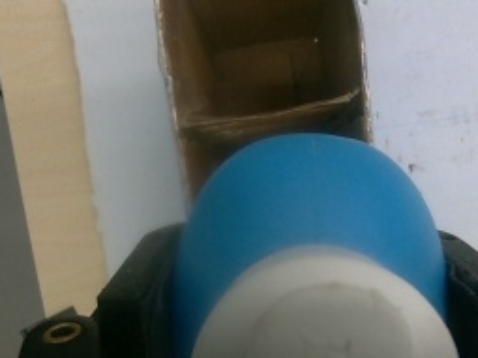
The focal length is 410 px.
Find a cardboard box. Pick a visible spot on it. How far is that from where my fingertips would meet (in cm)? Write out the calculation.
Where the fingertips would meet: pixel (292, 252), depth ~ 11.4 cm
Cardboard box: pixel (263, 57), depth ~ 37.1 cm
Forward = object depth - fingertip depth = 37.1 - 11.4 = 25.7 cm
Right of the fingertips ~ -0.4 cm
Down from the fingertips ~ -16.1 cm
Distance = sqrt(forward**2 + right**2 + down**2) = sqrt(25.7**2 + (-0.4)**2 + (-16.1)**2) = 30.3 cm
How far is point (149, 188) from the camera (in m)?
0.399
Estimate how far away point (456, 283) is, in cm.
8.5
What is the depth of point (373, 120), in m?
0.375
